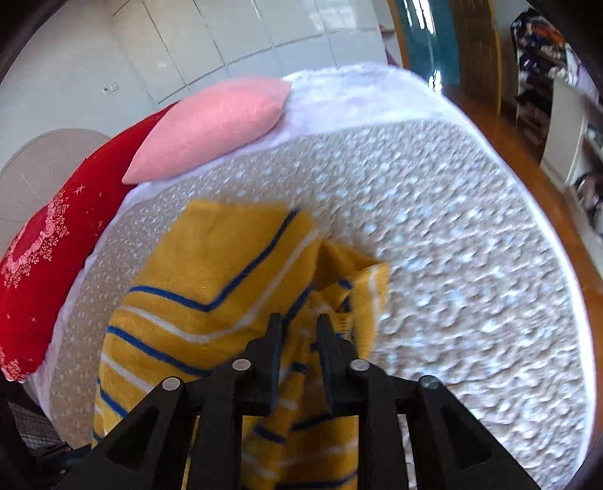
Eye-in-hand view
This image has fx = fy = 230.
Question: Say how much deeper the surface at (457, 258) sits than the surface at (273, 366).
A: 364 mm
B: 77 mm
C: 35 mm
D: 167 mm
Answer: B

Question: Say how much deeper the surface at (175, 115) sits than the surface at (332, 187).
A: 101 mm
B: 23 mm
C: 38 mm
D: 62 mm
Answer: A

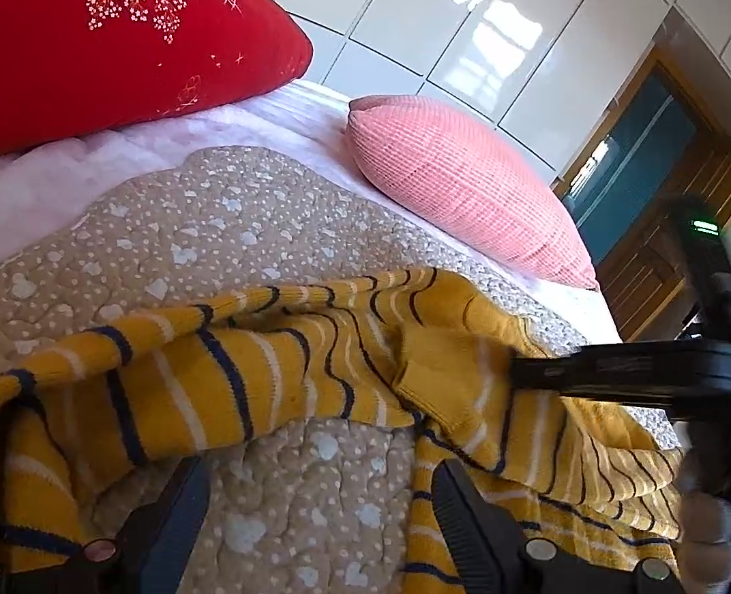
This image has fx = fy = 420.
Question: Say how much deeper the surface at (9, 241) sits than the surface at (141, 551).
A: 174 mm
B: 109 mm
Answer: B

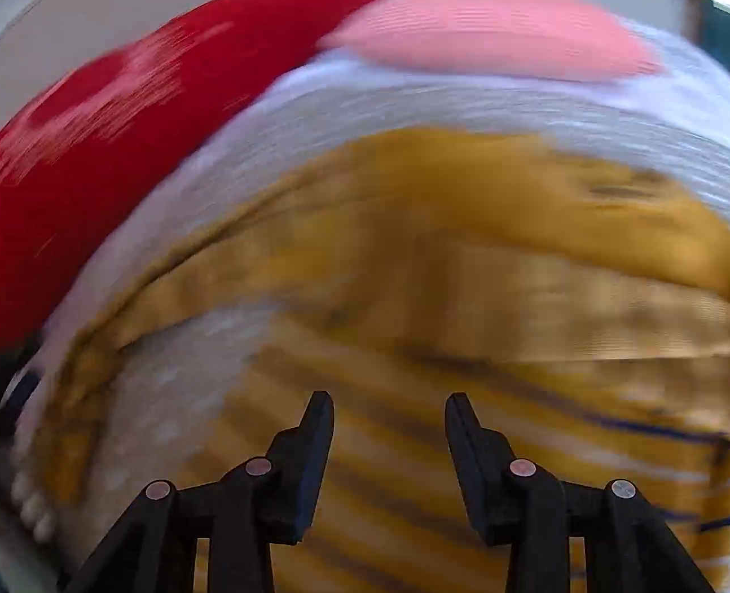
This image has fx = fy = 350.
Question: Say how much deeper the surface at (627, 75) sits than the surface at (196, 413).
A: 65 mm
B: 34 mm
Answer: A

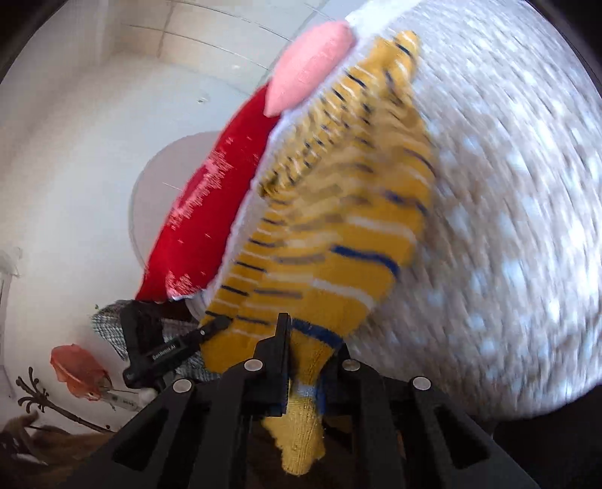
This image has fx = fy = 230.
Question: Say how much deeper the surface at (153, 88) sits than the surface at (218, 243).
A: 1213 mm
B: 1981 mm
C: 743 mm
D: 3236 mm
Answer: C

